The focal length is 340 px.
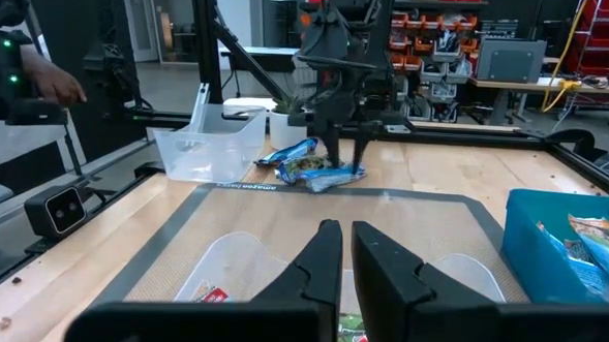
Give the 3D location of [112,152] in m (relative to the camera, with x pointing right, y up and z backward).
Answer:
(-1.630, 0.157, -2.872)

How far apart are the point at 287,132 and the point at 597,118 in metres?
4.395

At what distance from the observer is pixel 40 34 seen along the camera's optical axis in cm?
218.6

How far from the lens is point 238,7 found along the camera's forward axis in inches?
172.40

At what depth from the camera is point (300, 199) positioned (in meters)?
0.493

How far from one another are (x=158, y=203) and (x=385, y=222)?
318 millimetres

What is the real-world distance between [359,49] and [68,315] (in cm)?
44.1

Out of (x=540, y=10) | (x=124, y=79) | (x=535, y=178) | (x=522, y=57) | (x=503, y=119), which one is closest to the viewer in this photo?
(x=535, y=178)

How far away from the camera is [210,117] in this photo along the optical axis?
69.7 centimetres

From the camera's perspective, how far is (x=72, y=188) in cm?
40.5

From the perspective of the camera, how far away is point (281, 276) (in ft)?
0.225

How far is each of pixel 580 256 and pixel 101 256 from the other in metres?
0.510

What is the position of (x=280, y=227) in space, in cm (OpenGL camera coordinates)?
(-3.0, -7.3, -42.8)

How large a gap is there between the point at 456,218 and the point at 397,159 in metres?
0.213

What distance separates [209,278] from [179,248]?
0.067 metres

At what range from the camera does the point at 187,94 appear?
344.5 cm

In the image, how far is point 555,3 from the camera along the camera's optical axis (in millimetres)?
3304

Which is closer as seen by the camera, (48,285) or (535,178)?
(48,285)

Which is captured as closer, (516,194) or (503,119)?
(516,194)

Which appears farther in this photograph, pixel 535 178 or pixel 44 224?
pixel 535 178

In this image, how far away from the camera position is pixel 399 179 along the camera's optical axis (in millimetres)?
566

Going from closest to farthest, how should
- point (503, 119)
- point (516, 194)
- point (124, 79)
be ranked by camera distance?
1. point (516, 194)
2. point (124, 79)
3. point (503, 119)

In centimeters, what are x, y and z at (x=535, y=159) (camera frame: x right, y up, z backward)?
(46.6, 2.3, -65.7)
